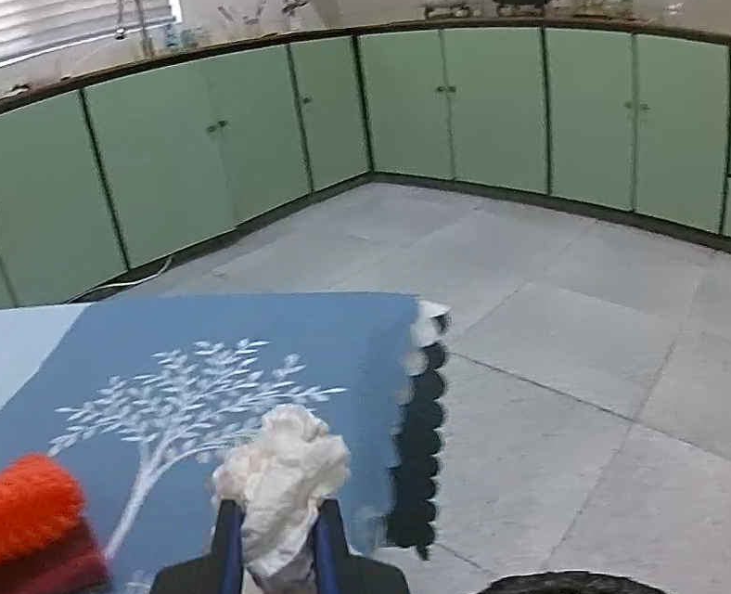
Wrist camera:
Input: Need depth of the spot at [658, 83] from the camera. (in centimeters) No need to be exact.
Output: Its depth is about 172 centimeters.
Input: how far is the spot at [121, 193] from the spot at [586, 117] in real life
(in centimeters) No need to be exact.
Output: 169 centimeters
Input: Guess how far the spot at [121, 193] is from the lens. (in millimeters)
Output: Depth: 1800 millimeters.
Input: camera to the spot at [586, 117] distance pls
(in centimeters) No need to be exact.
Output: Somewhere near 196 centimeters.
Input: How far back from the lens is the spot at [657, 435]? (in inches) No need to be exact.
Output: About 40 inches.
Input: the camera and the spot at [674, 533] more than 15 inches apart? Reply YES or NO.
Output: YES
